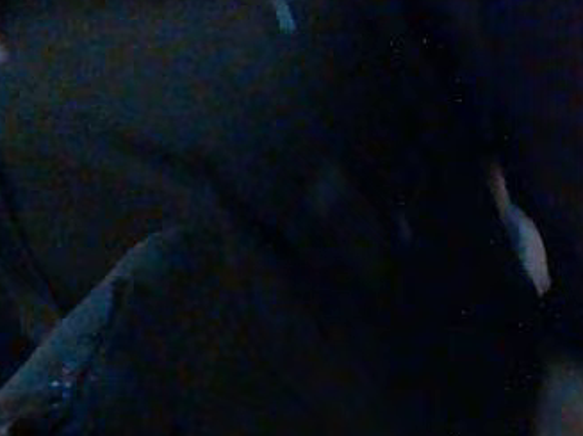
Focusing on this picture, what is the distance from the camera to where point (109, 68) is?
0.413 m

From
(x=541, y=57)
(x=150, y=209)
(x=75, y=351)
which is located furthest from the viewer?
(x=541, y=57)

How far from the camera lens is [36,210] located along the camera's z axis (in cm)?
40.8

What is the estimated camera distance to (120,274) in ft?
0.275

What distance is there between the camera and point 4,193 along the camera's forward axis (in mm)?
412

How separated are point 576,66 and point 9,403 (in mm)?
463

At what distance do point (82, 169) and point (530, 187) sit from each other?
345 mm

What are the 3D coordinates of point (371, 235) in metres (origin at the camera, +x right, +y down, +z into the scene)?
(0.046, 0.010, 0.406)

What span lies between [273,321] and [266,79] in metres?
0.126

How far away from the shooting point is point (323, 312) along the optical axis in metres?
0.382

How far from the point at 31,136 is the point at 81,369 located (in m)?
0.342

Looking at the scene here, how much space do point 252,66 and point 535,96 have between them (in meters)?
0.224

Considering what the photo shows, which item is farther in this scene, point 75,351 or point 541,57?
point 541,57

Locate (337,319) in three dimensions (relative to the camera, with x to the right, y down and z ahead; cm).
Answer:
(2.5, 5.5, 39.0)

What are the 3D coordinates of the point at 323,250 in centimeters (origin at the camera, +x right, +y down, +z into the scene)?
(1.7, 1.7, 37.8)

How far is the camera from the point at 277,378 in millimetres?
401

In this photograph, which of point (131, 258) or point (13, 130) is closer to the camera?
point (131, 258)

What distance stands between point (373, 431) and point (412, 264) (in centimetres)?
10.4

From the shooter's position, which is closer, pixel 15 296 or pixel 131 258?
pixel 131 258

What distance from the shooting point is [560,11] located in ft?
1.439

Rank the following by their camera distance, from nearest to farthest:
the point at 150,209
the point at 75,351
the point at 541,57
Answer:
the point at 75,351, the point at 150,209, the point at 541,57

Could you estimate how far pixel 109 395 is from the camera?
71 millimetres

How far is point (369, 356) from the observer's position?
0.412 meters
